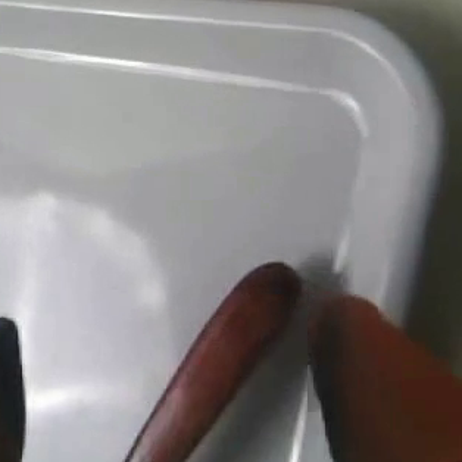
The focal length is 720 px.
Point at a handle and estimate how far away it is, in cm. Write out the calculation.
Position in the image: (202, 399)
Edges: (163, 394), (210, 429)
Apparent size = √((210 - 163)² + (429 - 394)²) = 59 px
Physical size ≈ 1.3 cm
Depth = focal length × physical size / apparent size = 720 × 1.3 / 59 = 15.9 cm
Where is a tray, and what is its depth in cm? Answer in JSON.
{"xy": [108, 141], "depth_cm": 19.5}
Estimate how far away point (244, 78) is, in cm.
17.3
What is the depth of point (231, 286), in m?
0.170
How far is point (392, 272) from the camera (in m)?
0.145
